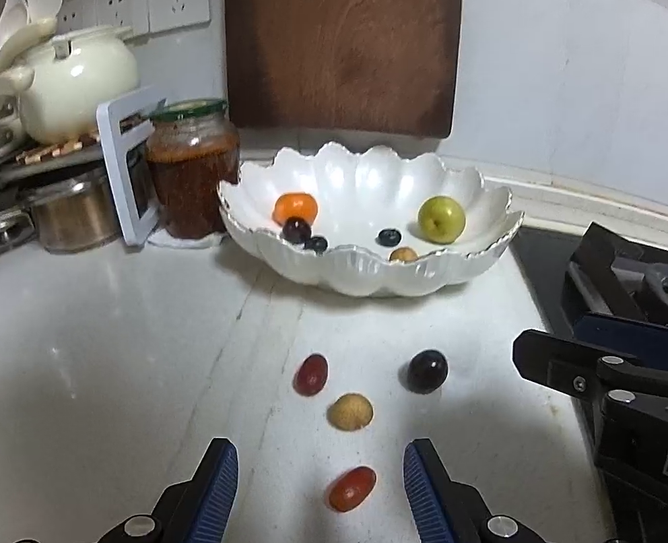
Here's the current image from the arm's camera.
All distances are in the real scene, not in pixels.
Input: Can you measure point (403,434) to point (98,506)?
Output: The segment joining point (403,434) and point (98,506) has a length of 18.6 centimeters.
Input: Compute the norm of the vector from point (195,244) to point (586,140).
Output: In the real scene, point (195,244) and point (586,140) are separated by 51.0 centimeters, point to point.
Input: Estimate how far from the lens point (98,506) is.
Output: The distance from the camera to point (98,506) comes out to 17.7 centimeters.
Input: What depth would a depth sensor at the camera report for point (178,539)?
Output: The distance between the lens and point (178,539) is 6.5 centimeters.
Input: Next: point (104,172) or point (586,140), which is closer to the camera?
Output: Comparing point (104,172) and point (586,140), the smaller distance from the camera belongs to point (104,172).
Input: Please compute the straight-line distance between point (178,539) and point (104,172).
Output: From point (178,539) to point (104,172) it is 43.9 centimeters.
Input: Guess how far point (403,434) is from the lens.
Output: The camera sees point (403,434) at a depth of 23.0 centimeters.
